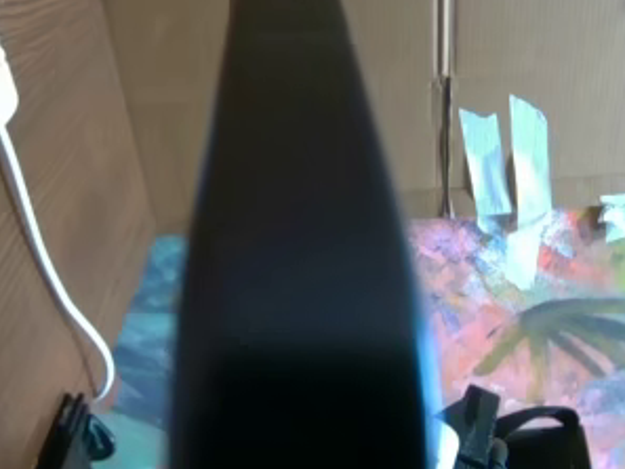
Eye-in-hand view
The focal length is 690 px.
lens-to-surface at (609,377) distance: 121.7 centimeters
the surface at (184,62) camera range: 91.4 centimeters
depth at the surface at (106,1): 87.1 centimeters
